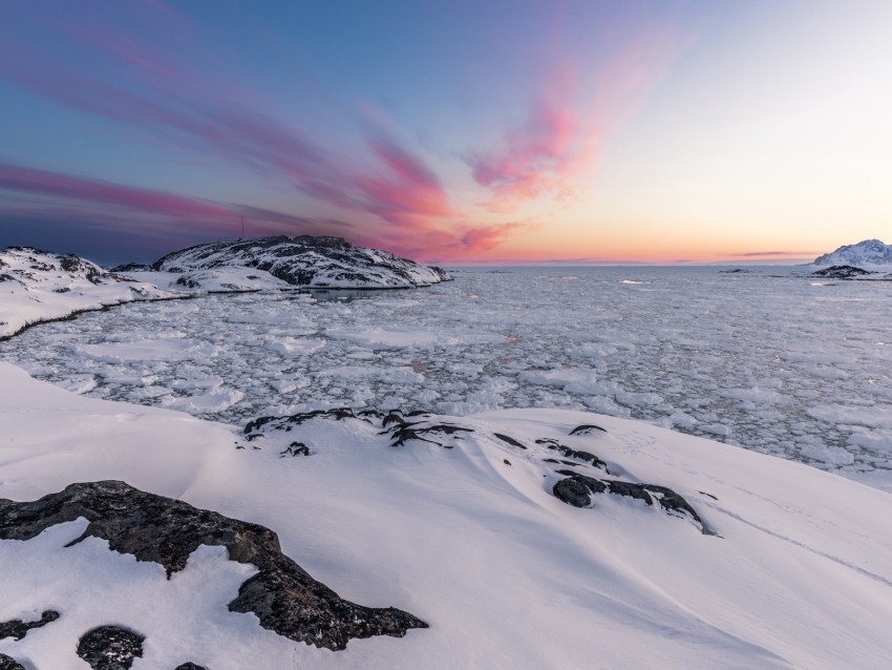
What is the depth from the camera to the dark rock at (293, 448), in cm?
496.1
